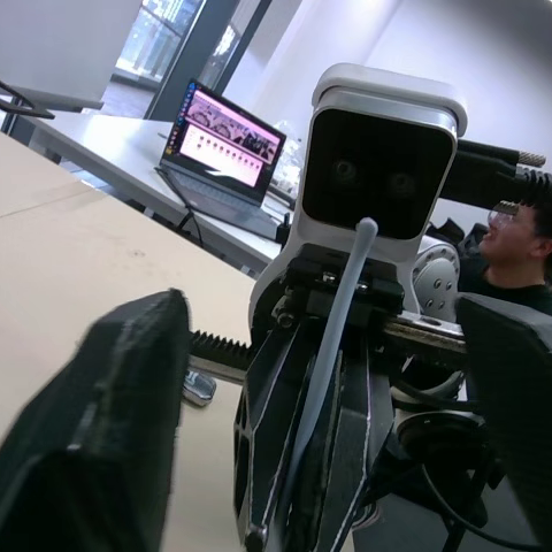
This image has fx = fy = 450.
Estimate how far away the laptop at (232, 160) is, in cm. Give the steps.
Physical size ~ 30.8 cm
Edges: (169, 135), (271, 175)
Apparent size = sqrt((271 - 169)**2 + (175 - 135)**2) = 110 px
Depth = focal length * physical size / apparent size = 450 * 30.8 / 110 = 126.0 cm
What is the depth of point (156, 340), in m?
0.074
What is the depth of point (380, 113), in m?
0.125
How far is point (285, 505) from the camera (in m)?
0.080
